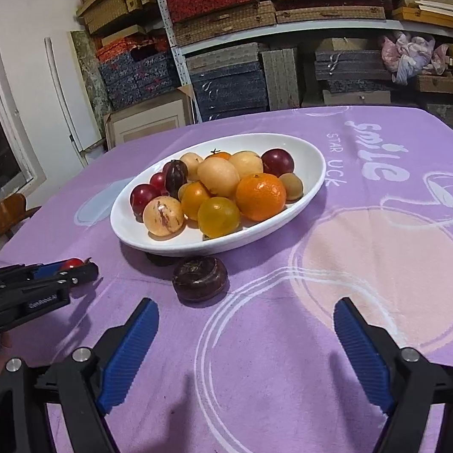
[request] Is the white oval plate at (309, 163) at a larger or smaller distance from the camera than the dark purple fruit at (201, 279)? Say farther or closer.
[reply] farther
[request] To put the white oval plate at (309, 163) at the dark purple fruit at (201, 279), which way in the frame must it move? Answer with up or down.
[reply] down
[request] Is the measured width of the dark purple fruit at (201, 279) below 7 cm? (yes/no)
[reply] yes
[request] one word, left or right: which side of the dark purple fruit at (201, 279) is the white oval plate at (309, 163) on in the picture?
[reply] right
